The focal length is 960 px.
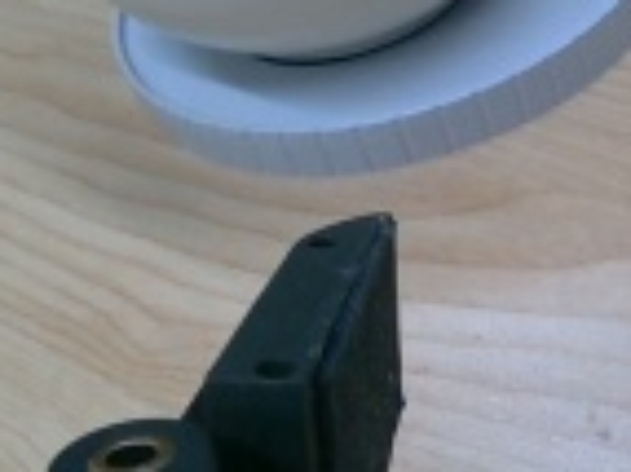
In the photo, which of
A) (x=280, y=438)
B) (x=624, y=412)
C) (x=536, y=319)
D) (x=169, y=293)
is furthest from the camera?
(x=169, y=293)

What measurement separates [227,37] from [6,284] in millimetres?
86

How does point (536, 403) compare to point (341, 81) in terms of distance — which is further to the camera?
point (341, 81)

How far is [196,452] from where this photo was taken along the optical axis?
0.239ft

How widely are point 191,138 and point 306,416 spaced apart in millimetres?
201

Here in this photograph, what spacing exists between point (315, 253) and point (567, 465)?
96 millimetres

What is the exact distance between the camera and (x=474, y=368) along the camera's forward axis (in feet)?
0.64

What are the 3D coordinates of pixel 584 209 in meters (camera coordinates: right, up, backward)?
(0.061, 0.006, -0.212)

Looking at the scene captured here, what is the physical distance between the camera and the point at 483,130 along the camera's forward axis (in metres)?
0.24

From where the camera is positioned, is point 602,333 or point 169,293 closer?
point 602,333

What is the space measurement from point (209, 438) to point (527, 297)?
137 mm

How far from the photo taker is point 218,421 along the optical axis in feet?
0.25

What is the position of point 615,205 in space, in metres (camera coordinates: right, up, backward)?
(0.068, 0.007, -0.210)

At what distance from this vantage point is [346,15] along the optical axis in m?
0.23

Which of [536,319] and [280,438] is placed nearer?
[280,438]

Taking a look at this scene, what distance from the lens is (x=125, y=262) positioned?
0.834ft

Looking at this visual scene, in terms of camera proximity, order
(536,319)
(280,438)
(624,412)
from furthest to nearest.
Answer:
(536,319) > (624,412) > (280,438)

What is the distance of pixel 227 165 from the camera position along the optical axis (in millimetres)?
265

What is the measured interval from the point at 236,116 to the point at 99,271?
2.02 inches

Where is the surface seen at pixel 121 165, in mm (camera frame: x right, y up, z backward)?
(-51, 19, -282)

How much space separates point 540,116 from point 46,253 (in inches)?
5.18

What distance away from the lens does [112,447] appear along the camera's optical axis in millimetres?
75

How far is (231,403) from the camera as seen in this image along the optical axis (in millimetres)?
76
